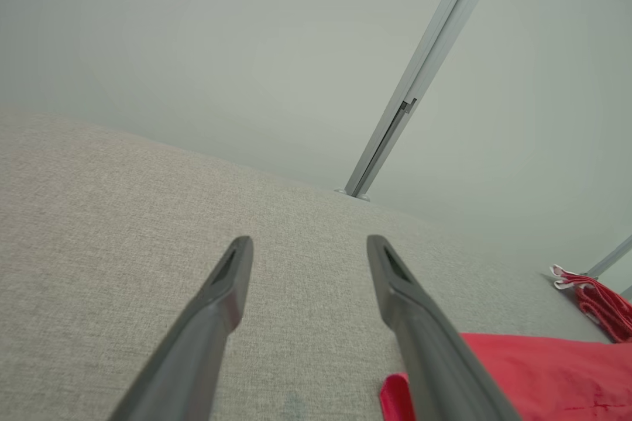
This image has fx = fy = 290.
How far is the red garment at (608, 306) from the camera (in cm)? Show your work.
True size ≈ 4.8 cm
Opposite edges: (597, 323), (618, 294)
Apparent size = √((618 - 597)² + (323 - 294)²) = 36 px
Depth = focal length · true size / apparent size = 290 · 4.8 / 36 = 38.7 cm
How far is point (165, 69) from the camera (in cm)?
53.0
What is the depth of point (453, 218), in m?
0.82
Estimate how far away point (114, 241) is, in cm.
20.3
